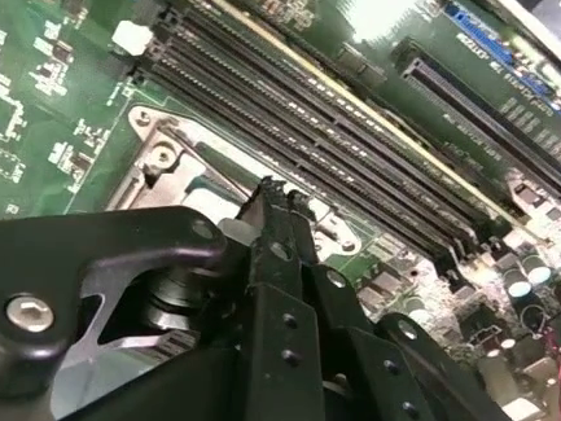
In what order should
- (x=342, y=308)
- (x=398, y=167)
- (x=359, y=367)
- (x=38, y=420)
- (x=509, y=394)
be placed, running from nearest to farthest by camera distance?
(x=38, y=420), (x=359, y=367), (x=342, y=308), (x=398, y=167), (x=509, y=394)

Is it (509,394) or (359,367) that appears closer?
(359,367)

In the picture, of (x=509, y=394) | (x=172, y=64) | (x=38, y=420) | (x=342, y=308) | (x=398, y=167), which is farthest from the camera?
(x=509, y=394)

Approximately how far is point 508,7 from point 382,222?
11.4 cm

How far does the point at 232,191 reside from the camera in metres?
0.19

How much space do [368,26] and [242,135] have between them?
2.06 inches

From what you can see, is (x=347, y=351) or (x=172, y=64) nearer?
(x=347, y=351)

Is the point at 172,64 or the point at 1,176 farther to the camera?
the point at 1,176

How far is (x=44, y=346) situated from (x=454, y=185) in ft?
0.53

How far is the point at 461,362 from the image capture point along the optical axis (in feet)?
0.82

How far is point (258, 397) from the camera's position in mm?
69

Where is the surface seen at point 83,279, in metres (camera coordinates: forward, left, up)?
(0.080, 0.032, -0.011)

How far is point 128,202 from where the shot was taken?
190 millimetres

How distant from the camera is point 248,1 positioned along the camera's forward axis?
0.16 metres

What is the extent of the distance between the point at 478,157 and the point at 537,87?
0.122 feet

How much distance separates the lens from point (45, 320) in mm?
67

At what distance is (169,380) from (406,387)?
4.1cm

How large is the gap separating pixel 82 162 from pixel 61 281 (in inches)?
4.84

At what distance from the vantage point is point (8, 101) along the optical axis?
17.4cm

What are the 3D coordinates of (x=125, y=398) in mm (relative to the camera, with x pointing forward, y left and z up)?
(67, 21, -25)

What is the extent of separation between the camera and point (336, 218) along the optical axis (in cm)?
19.9

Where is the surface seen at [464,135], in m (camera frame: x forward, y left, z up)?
(0.182, -0.062, 0.025)

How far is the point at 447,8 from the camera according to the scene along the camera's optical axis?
0.16 m
